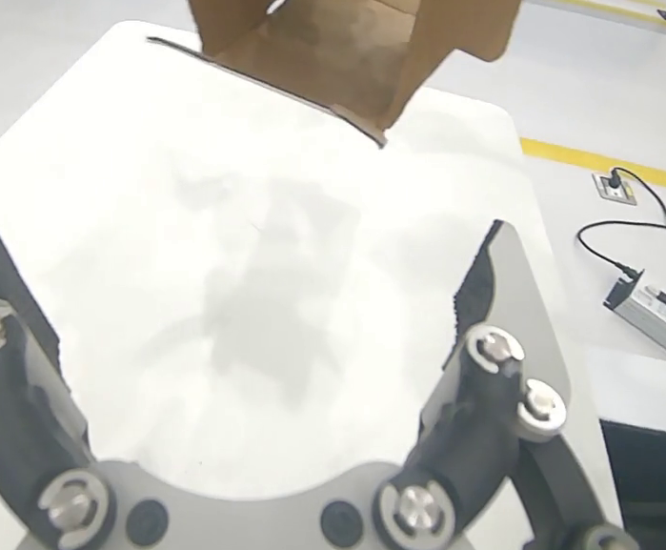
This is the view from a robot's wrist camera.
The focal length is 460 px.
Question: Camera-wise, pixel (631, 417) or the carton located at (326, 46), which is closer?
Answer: Pretty sure it's the carton located at (326, 46).

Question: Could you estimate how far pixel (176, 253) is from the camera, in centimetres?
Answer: About 39.4 centimetres from the camera.

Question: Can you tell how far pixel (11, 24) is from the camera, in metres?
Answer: I'd estimate 1.535 metres.

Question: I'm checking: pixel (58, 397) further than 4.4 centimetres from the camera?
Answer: yes

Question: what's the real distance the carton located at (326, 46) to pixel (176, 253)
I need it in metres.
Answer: About 0.246 metres, straight-line.

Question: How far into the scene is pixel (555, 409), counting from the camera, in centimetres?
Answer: It's about 8.6 centimetres away.

